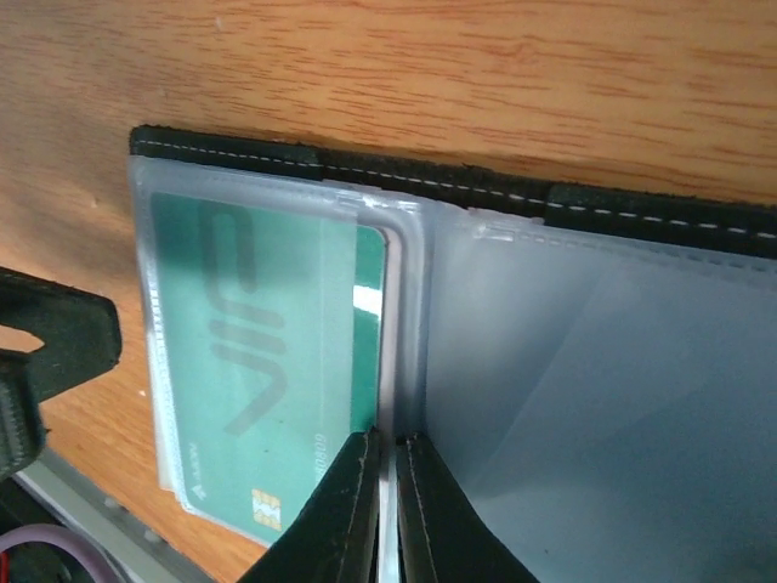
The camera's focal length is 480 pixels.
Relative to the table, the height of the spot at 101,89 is zero millimetres.
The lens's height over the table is seventy-four millimetres.
